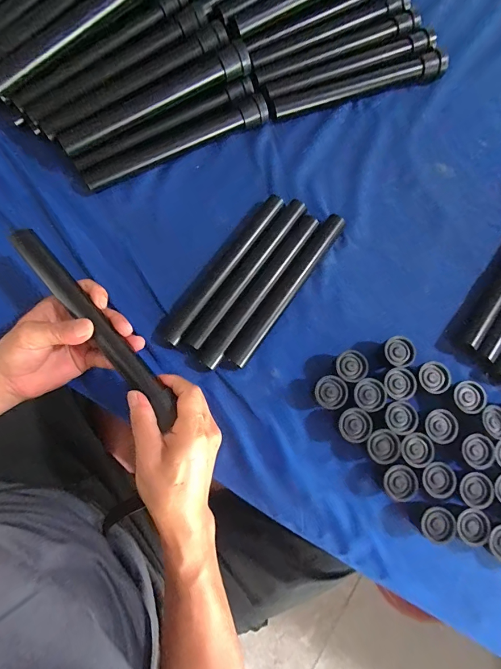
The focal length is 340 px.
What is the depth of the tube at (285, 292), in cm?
40.8
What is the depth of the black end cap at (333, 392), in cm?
38.1
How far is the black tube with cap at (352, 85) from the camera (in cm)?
45.9
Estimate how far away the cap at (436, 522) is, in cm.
36.1
